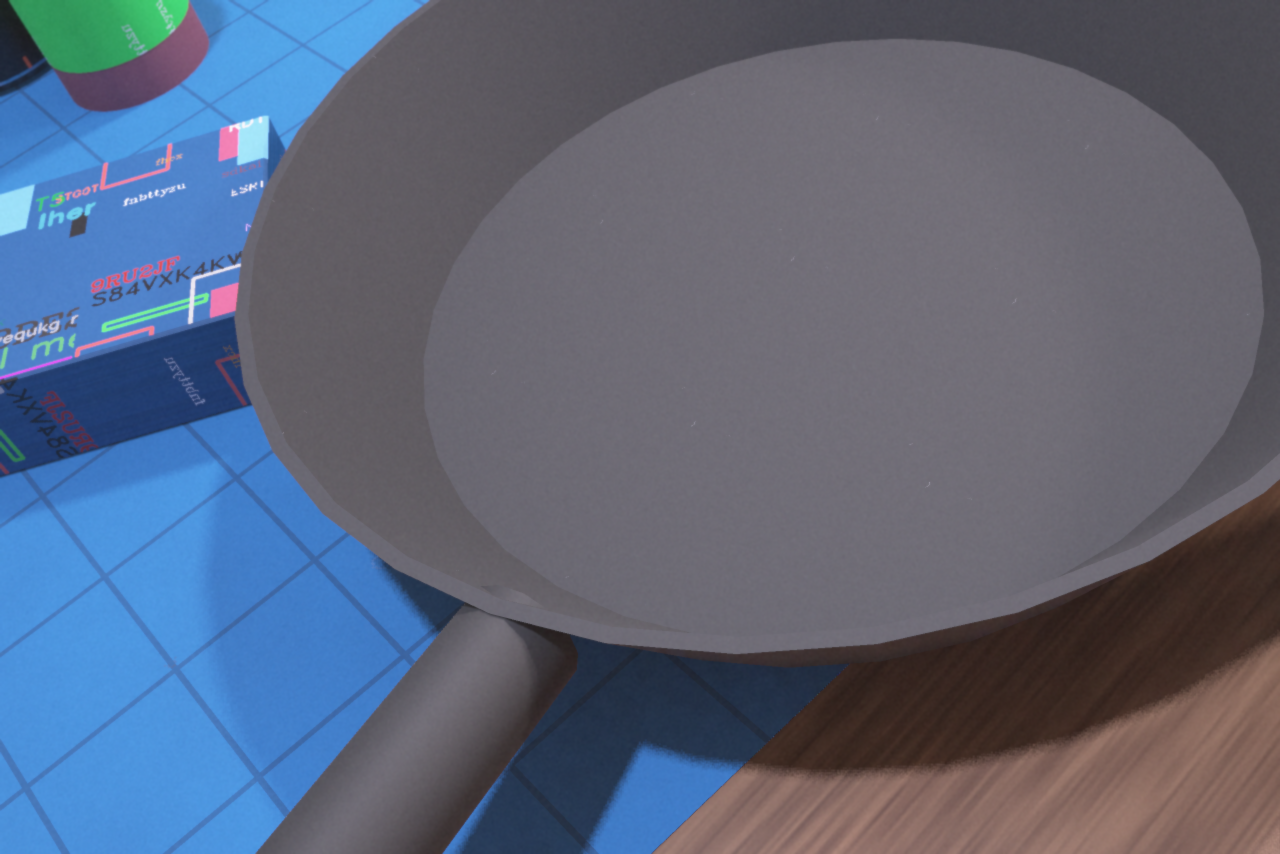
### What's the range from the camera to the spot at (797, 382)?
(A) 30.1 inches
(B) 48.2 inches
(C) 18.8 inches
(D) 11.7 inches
D

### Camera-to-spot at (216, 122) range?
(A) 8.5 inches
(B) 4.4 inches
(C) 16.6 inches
C

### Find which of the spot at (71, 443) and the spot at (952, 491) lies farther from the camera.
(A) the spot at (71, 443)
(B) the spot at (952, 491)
A

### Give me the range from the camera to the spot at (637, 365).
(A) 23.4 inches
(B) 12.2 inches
B

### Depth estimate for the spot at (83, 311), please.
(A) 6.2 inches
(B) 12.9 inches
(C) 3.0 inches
B

